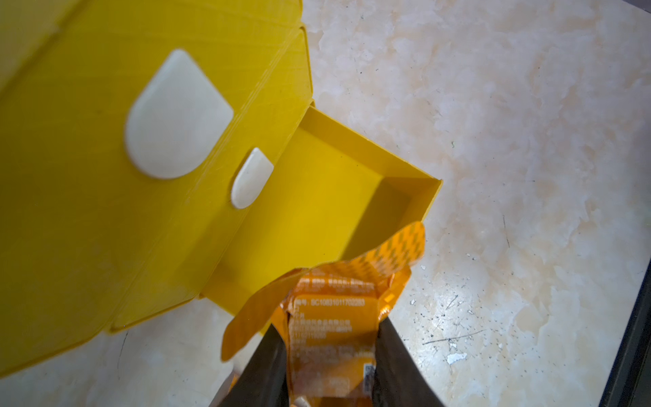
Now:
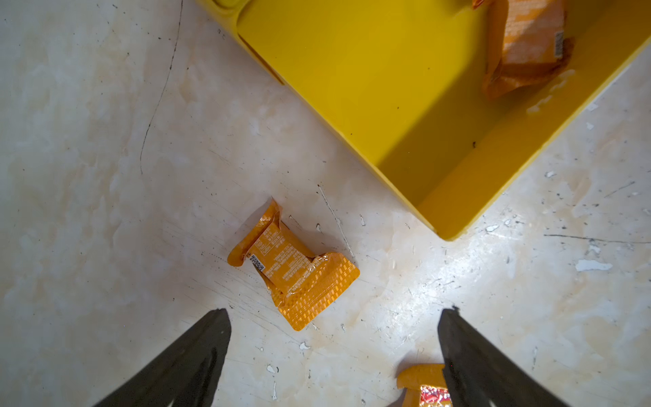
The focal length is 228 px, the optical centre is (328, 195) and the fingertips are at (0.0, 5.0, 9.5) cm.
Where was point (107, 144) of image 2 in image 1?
[87, 360]
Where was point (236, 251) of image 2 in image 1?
out of view
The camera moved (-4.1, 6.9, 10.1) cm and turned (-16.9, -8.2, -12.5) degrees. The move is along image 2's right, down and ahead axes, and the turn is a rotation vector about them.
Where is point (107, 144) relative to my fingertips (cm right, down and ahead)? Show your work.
In image 1: (87, 360)
Lens distortion: small, but non-square pixels can throw off triangulation
Depth ≈ 19.6 cm
Right of the camera ≈ -19.0 cm
Down from the camera ≈ -4.0 cm
From the fingertips = (right, down, depth) - fingertips = (-19.0, -4.0, 19.6) - (0.0, 5.0, 9.5) = (-19.0, -9.0, 10.1) cm
Between the fingers? no
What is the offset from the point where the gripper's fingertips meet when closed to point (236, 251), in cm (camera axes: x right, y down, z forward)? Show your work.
In image 1: out of view, so can't triangulate
Depth ≈ 16.8 cm
Right of the camera ≈ -6.8 cm
Down from the camera ≈ 3.9 cm
From the fingertips = (right, down, depth) - fingertips = (-6.8, 3.9, 16.8) - (0.0, 5.0, 9.5) = (-6.8, -1.1, 7.3) cm
Between the fingers? no
